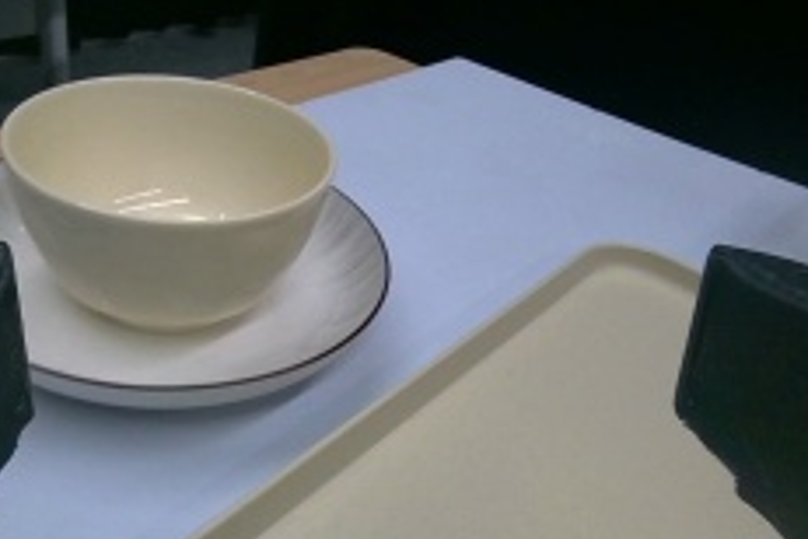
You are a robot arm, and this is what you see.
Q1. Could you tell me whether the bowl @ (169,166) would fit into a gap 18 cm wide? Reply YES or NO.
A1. YES

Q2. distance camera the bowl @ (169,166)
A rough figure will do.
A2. 34 cm

